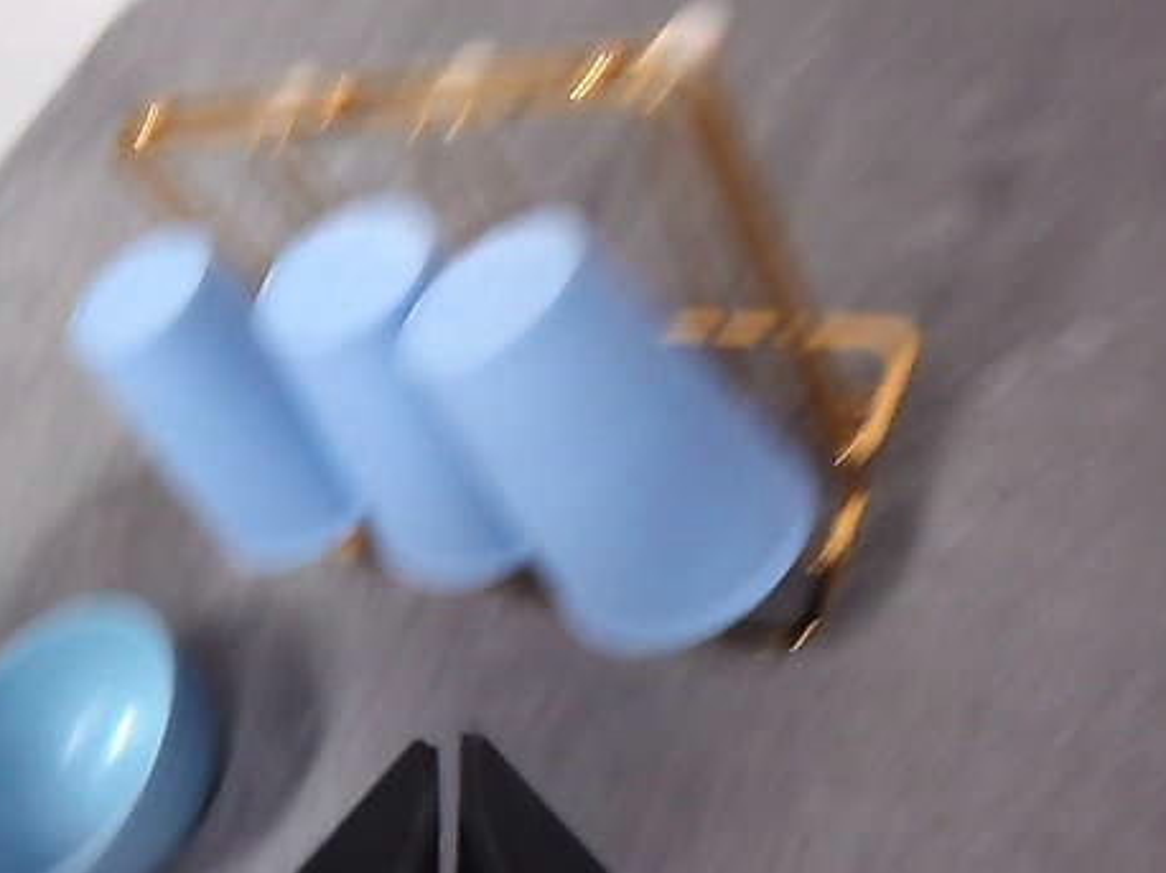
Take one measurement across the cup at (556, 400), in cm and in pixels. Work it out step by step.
Real span ≈ 11.8 cm
Endpoints: (440, 275), (749, 609)
Apparent span = √((749 - 440)² + (609 - 275)²) = 455 px
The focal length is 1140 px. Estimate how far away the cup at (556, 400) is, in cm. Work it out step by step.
Distance from the camera = focal length × real span / apparent span = 1140 × 11.8 / 455 = 29.6 cm
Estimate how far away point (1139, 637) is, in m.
0.290
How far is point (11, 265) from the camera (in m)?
0.819
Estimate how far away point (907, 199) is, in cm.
40.8
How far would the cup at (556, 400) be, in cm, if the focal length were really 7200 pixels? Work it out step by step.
Distance from the camera = focal length × real span / apparent span = 7200 × 11.8 / 455 = 186.7 cm
